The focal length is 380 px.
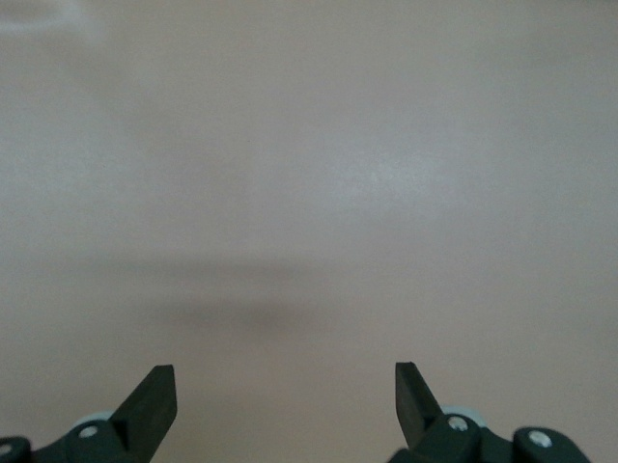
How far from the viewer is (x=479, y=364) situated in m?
0.610

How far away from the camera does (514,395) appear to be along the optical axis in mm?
610

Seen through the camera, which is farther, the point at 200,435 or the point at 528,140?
the point at 200,435

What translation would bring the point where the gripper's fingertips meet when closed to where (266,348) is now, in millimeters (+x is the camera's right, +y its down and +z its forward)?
(-63, 133, 459)

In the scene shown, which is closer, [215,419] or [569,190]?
[569,190]

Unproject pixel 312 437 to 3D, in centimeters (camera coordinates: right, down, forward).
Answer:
(0.2, 34.5, 62.6)

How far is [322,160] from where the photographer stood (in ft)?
1.987

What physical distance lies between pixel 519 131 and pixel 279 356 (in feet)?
1.749

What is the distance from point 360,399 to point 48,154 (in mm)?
666

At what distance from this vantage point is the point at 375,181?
60.4cm

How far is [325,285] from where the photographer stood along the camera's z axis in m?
0.616

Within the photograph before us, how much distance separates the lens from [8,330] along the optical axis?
0.636 m

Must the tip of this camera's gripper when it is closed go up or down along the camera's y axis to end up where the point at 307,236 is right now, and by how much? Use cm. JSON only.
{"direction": "up", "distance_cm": 5.4}

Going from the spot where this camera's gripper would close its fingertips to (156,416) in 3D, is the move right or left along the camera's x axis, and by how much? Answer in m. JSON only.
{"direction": "left", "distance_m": 0.044}

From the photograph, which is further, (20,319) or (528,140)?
(20,319)

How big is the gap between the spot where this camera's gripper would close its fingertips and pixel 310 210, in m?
0.457

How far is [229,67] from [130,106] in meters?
0.176

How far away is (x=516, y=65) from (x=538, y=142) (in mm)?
127

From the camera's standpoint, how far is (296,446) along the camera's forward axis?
0.628m

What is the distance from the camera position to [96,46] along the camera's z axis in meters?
0.612

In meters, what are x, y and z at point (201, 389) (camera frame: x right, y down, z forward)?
(-0.186, 0.264, 0.628)

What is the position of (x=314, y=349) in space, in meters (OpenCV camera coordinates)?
(0.005, 0.194, 0.620)

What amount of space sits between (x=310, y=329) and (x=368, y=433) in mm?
201

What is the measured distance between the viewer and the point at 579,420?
23.91 inches

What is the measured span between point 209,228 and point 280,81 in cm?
26.6
